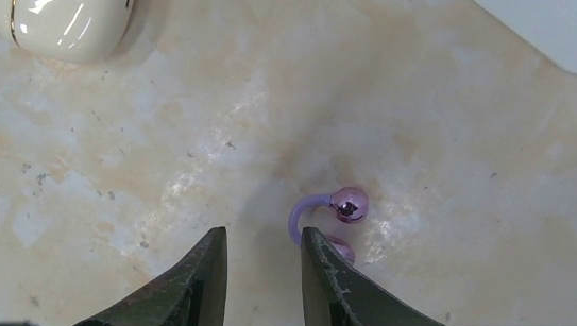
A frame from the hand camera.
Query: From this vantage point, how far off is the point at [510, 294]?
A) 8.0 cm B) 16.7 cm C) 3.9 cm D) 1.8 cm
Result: B) 16.7 cm
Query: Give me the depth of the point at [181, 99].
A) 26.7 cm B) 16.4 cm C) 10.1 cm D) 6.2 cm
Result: B) 16.4 cm
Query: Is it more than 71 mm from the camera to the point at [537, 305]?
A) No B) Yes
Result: B) Yes
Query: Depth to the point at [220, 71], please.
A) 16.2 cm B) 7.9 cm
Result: A) 16.2 cm
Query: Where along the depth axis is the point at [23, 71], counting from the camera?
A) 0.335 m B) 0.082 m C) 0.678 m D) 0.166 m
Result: D) 0.166 m
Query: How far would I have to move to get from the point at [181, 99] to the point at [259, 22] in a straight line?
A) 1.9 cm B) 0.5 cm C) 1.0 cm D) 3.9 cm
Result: D) 3.9 cm
